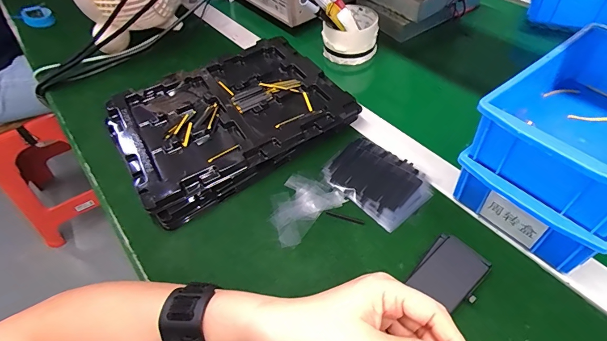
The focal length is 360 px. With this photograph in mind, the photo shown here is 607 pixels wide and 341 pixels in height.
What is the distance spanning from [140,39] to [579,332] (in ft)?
2.224

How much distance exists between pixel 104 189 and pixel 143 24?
29.0 cm

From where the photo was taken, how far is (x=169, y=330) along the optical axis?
26.0cm

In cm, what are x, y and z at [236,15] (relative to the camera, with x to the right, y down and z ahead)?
(-13.8, -31.8, 73.4)

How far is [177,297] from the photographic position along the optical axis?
26.8 cm

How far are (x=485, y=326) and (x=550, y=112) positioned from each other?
22.5cm

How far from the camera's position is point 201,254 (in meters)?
0.361

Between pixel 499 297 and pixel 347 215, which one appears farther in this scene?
pixel 347 215

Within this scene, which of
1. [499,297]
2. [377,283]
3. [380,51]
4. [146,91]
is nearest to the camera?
[377,283]

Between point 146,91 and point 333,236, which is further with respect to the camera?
point 146,91

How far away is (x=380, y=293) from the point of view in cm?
24.4

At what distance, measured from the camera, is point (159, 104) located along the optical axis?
1.622 ft

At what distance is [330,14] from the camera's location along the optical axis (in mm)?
493

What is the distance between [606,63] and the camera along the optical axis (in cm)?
37.0

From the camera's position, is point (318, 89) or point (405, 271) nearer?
point (405, 271)

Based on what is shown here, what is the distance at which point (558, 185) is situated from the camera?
0.277 metres

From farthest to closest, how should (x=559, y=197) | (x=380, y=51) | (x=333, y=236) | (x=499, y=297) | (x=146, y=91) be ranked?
(x=380, y=51)
(x=146, y=91)
(x=333, y=236)
(x=499, y=297)
(x=559, y=197)

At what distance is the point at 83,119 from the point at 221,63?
0.213 m

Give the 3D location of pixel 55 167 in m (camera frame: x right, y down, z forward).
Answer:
(-0.942, -0.011, 1.360)

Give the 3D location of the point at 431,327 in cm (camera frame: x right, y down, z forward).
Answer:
(8.4, 10.3, 23.6)

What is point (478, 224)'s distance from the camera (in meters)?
0.362

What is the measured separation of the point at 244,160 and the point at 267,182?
0.037 metres

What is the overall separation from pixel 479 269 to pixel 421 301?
11.7cm
